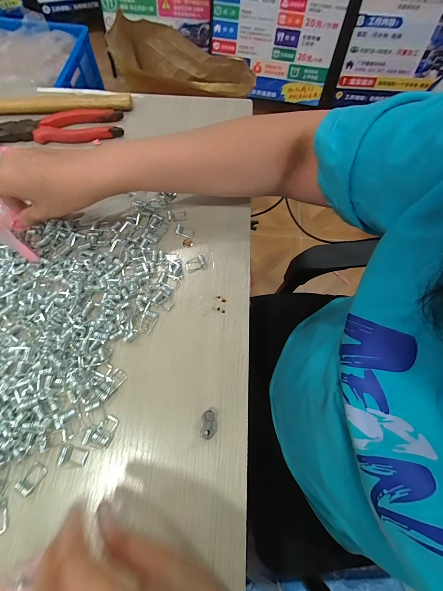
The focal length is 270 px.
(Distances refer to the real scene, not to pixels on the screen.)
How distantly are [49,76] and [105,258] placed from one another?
3.803 feet

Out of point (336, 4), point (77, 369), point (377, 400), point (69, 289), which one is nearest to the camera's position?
point (377, 400)

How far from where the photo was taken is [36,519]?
0.22 meters

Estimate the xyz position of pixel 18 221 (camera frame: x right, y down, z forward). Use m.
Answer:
(-0.230, -0.084, 0.309)

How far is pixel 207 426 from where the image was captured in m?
0.24

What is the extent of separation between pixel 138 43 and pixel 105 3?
35.10 inches

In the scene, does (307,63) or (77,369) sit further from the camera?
(307,63)

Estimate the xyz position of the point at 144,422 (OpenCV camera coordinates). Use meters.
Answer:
(-0.072, 0.119, 0.254)

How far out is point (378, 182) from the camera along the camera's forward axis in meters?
0.22

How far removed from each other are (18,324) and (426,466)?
1.191 feet

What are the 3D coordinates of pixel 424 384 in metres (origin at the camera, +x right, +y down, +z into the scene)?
(0.152, 0.066, 0.204)

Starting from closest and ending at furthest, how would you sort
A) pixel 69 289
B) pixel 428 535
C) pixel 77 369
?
pixel 428 535 < pixel 77 369 < pixel 69 289

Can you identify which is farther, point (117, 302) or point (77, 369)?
point (117, 302)

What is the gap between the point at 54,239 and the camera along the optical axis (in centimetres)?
31.4

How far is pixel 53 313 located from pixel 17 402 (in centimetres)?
8.6

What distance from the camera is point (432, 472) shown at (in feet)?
0.59

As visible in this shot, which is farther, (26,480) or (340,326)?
(340,326)

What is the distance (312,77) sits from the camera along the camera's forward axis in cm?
133.6

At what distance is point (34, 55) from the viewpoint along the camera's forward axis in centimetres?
105.1

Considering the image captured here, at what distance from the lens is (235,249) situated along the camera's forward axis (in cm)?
32.2

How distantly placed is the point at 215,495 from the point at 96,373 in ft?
0.50

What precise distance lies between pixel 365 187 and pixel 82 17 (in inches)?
96.00

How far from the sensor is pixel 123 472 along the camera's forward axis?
0.776ft
